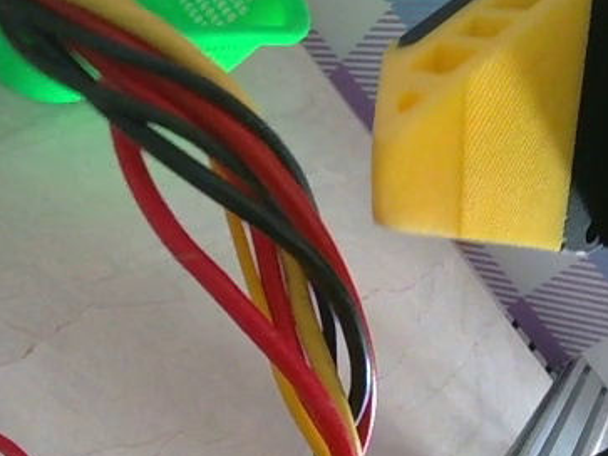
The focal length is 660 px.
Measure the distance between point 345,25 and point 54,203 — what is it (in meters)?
0.487

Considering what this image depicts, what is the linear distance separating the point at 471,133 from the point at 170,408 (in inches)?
11.52

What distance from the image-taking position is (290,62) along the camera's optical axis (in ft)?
2.247

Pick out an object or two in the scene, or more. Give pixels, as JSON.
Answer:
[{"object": "cables", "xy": [304, 297]}]

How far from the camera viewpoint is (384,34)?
760mm

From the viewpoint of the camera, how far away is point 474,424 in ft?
1.691

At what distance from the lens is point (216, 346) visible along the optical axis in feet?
1.333

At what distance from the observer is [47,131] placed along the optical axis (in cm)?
43.0

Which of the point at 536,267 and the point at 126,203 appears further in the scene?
the point at 536,267

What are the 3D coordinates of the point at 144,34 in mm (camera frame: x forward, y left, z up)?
(72, 17, 20)

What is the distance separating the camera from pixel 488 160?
0.382ft

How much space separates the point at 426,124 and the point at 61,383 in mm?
284

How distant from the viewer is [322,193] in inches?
22.80

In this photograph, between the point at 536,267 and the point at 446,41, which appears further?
the point at 536,267

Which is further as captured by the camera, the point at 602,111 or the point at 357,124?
the point at 357,124

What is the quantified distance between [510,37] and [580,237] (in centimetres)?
5.5

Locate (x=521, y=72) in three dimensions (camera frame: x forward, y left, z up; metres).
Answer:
(0.116, -0.038, 0.027)

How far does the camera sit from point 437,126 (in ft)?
0.348
